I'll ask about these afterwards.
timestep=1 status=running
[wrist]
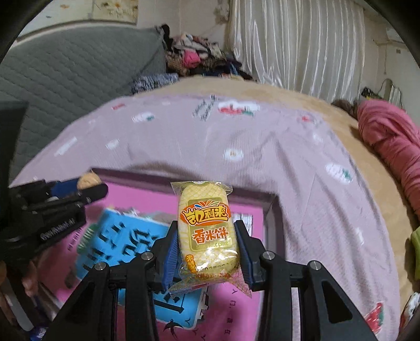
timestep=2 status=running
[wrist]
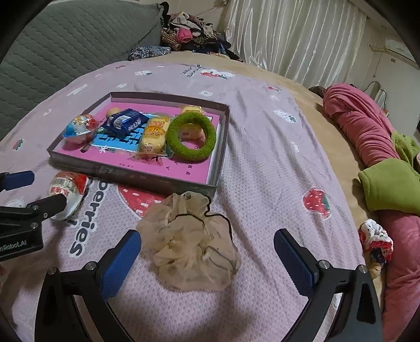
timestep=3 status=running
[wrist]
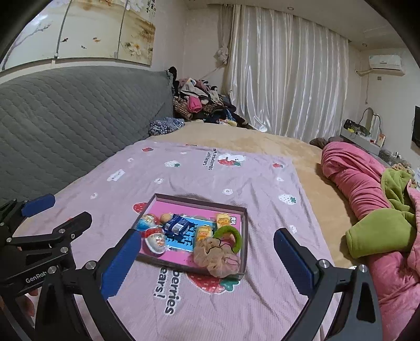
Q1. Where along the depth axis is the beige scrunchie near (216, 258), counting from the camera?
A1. 0.300 metres

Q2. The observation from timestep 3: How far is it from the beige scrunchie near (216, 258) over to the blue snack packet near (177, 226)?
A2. 0.155 metres

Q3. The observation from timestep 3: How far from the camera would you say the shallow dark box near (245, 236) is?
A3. 0.411 metres

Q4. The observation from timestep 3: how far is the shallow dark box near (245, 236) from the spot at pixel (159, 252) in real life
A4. 0.227 metres

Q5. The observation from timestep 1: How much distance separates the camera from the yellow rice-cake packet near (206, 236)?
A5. 0.099 metres

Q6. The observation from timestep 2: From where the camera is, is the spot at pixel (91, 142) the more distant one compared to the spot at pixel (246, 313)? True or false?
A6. true

